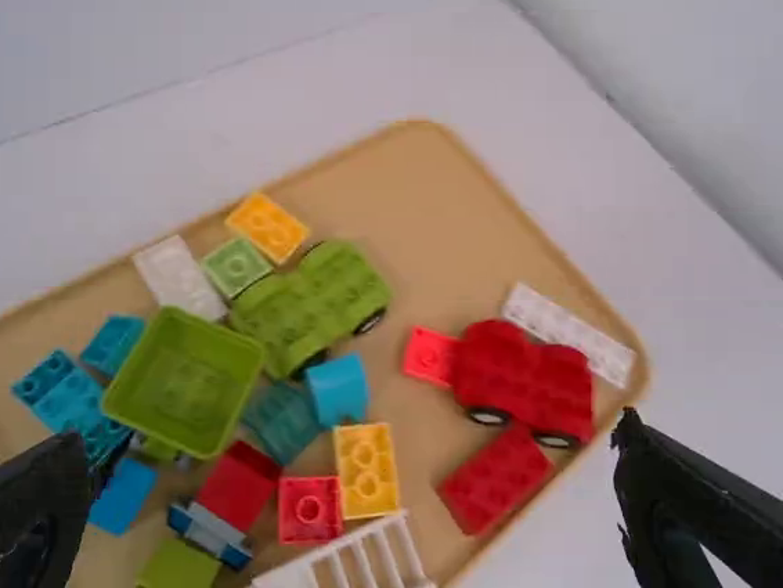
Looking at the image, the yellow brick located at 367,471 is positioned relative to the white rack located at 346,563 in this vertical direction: up.
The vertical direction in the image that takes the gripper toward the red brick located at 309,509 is down.
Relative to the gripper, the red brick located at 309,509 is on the left.
